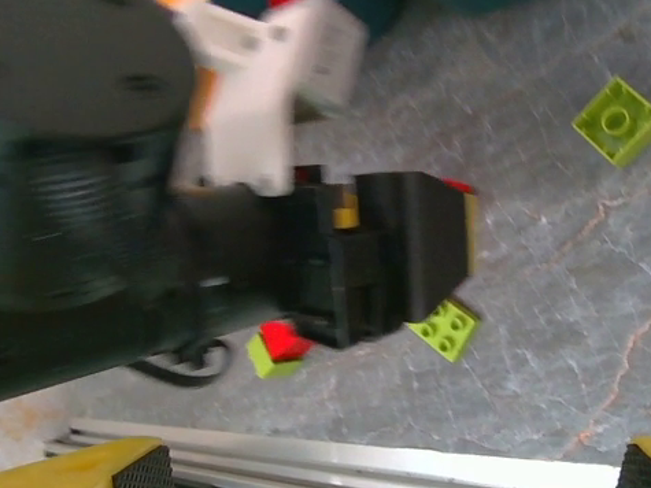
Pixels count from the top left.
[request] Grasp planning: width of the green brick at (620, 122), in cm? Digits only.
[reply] 3.6
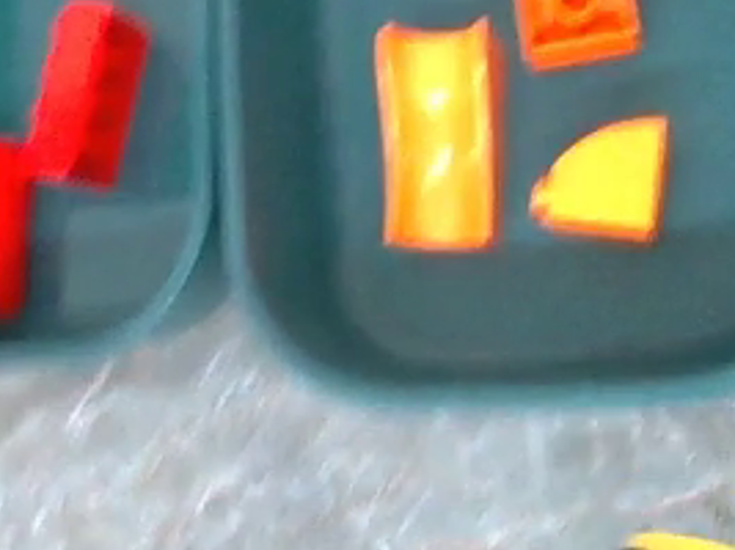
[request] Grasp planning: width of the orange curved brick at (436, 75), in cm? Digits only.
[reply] 3.4
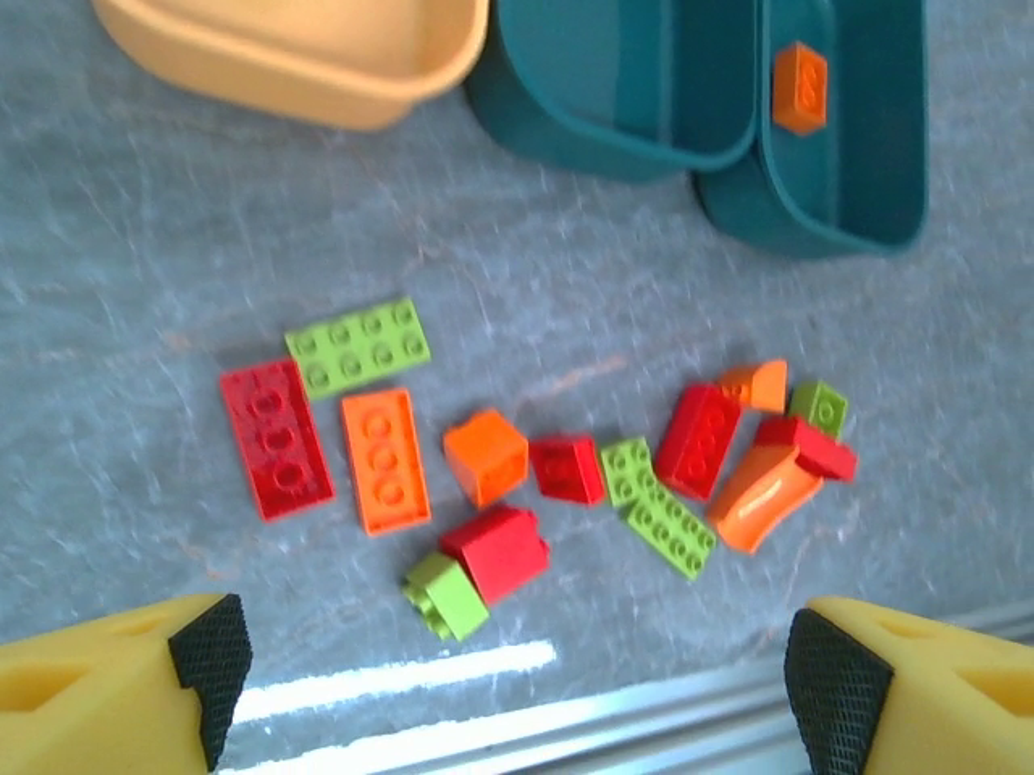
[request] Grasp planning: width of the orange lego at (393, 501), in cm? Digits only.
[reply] 3.2
